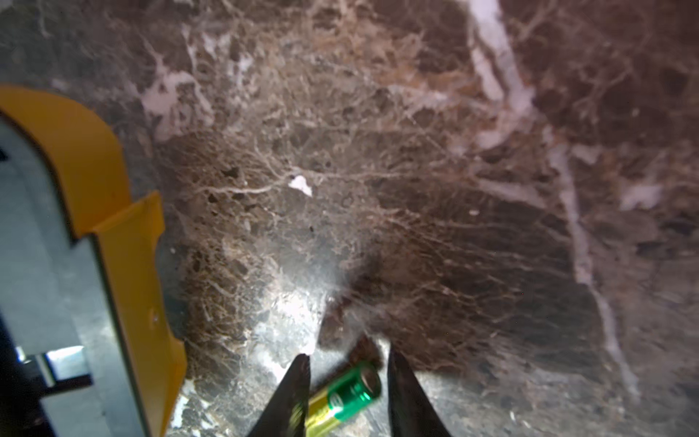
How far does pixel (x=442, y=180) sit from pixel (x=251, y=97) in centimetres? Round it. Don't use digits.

Seven centimetres

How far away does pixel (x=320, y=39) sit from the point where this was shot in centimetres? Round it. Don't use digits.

Eight centimetres

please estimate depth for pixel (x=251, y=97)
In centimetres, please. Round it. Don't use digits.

Nine centimetres

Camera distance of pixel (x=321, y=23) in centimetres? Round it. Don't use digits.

Eight centimetres

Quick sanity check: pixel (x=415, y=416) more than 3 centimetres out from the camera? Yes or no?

Yes

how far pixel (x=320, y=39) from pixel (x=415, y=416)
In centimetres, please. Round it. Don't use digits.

Eleven centimetres

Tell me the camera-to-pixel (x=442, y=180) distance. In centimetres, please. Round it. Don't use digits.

Eight centimetres

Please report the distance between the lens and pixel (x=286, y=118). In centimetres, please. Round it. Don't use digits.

Nine centimetres

